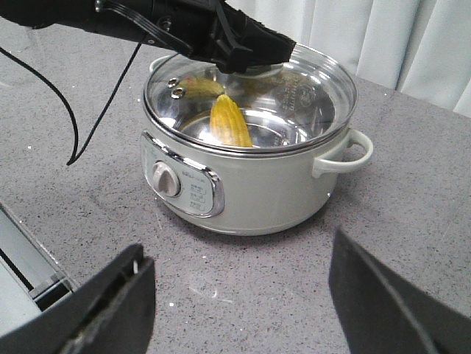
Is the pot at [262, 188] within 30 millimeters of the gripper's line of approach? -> No
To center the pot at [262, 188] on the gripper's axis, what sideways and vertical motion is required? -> 24 millimeters right, 72 millimeters down
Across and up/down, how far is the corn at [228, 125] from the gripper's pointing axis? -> 11 millimeters left, 35 millimeters down
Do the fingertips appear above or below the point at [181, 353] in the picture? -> Above
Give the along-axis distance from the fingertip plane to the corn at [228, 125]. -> Approximately 333 millimeters
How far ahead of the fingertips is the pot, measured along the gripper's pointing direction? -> Approximately 228 millimeters
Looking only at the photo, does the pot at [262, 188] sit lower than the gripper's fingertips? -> No
